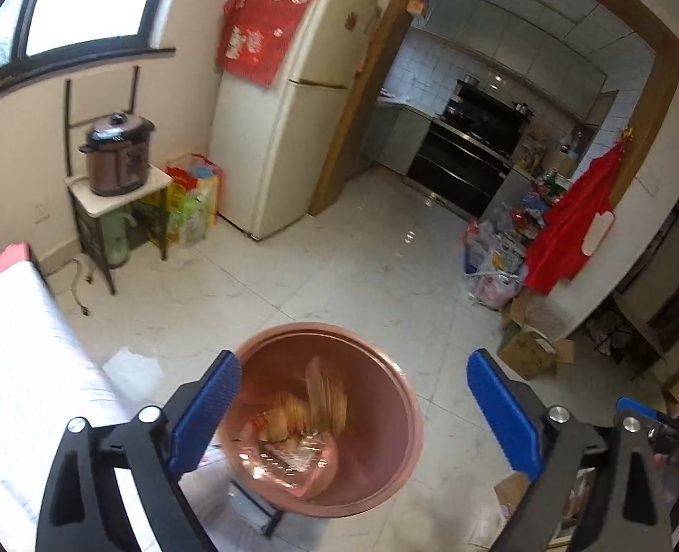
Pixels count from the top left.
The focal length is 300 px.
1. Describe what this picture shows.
A gripper with blue pads is held over a round bin containing some rubbish, in a tiled room with a fridge, a cooker on a small stand and a kitchen beyond.
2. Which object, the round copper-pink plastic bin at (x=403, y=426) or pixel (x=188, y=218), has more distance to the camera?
Pixel (x=188, y=218)
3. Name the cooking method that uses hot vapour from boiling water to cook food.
Steaming
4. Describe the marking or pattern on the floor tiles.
The pale, glossy tiles have faint grey marble-like veining.
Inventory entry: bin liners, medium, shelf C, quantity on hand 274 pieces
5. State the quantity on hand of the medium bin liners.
There are 274 pieces of medium bin liners on hand.
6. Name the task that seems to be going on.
Putting rubbish in a bin
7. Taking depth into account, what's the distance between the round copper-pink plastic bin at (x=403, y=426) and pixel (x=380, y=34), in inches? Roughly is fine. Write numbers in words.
Sixty-five inches
